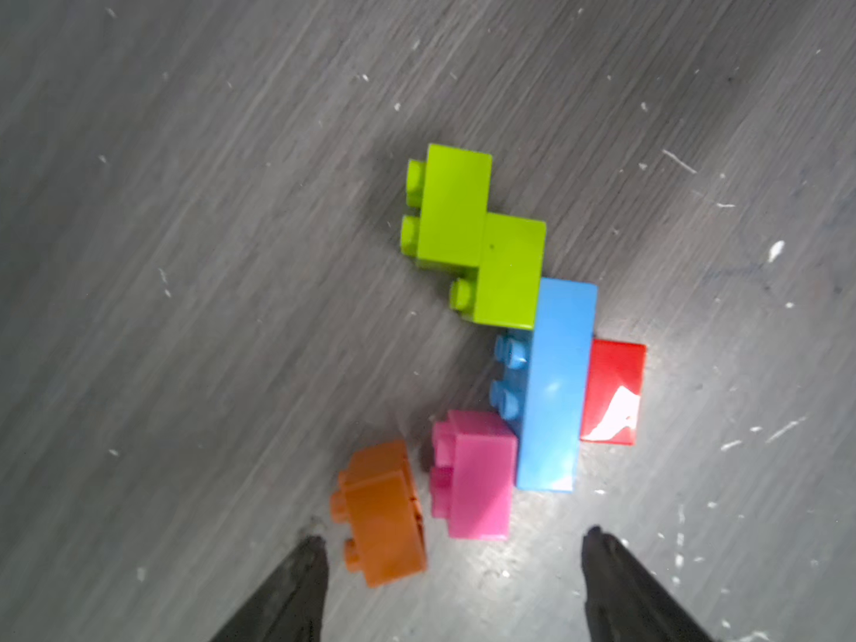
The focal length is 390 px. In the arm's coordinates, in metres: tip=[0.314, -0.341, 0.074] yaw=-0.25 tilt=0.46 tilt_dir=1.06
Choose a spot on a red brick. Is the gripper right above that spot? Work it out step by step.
Red brick: pixel (614, 392)
Spot straight below the gripper: (437, 511)
Error right in the picture ≈ 0.058 m
Error up in the picture ≈ 0.033 m
Picture right, in the arm's axes = (cos(yaw), sin(yaw)) = (cos(-0.25), sin(-0.25)) = (0.969, -0.247)
Picture up, in the arm's axes = (-sin(yaw), cos(yaw)) = (0.247, 0.969)
Move = error right × picture right + error up × picture up = 0.058 × (0.969, -0.247) + 0.033 × (0.247, 0.969) = (0.064, 0.018) m
Goal = tip + move = (0.314, -0.341) + (0.064, 0.018) = (0.378, -0.323) m
Length of the move = √(0.064² + 0.018²) = 0.066 m
Lined up (within 0.02 m)? 0.066 ≥ 0.02, so no
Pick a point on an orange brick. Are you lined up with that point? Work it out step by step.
Orange brick: pixel (381, 513)
Spot straight below the gripper: (437, 511)
Error right in the picture ≈ -0.017 m
Error up in the picture ≈ 0.002 m
Picture right, in the arm's axes = (cos(yaw), sin(yaw)) = (cos(-0.25), sin(-0.25)) = (0.969, -0.247)
Picture up, in the arm's axes = (-sin(yaw), cos(yaw)) = (0.247, 0.969)
Move = error right × picture right + error up × picture up = -0.017 × (0.969, -0.247) + 0.002 × (0.247, 0.969) = (-0.016, 0.006) m
Goal = tip + move = (0.314, -0.341) + (-0.016, 0.006) = (0.298, -0.335) m
Length of the move = √((-0.016)² + 0.006²) = 0.017 m
Lined up (within 0.02 m)? 0.017 < 0.02, so yes
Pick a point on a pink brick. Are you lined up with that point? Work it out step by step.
Pink brick: pixel (477, 474)
Spot straight below the gripper: (437, 511)
Error right in the picture ≈ 0.012 m
Error up in the picture ≈ 0.011 m
Picture right, in the arm's axes = (cos(yaw), sin(yaw)) = (cos(-0.25), sin(-0.25)) = (0.969, -0.247)
Picture up, in the arm's axes = (-sin(yaw), cos(yaw)) = (0.247, 0.969)
Move = error right × picture right + error up × picture up = 0.012 × (0.969, -0.247) + 0.011 × (0.247, 0.969) = (0.014, 0.008) m
Goal = tip + move = (0.314, -0.341) + (0.014, 0.008) = (0.328, -0.333) m
Length of the move = √(0.014² + 0.008²) = 0.016 m
Lined up (within 0.02 m)? 0.016 < 0.02, so yes
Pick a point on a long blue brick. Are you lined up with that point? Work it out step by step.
Long blue brick: pixel (553, 389)
Spot straight below the gripper: (437, 511)
Error right in the picture ≈ 0.035 m
Error up in the picture ≈ 0.035 m
Picture right, in the arm's axes = (cos(yaw), sin(yaw)) = (cos(-0.25), sin(-0.25)) = (0.969, -0.247)
Picture up, in the arm's axes = (-sin(yaw), cos(yaw)) = (0.247, 0.969)
Move = error right × picture right + error up × picture up = 0.035 × (0.969, -0.247) + 0.035 × (0.247, 0.969) = (0.043, 0.025) m
Goal = tip + move = (0.314, -0.341) + (0.043, 0.025) = (0.357, -0.316) m
Length of the move = √(0.043² + 0.025²) = 0.050 m
Lined up (within 0.02 m)? 0.050 ≥ 0.02, so no
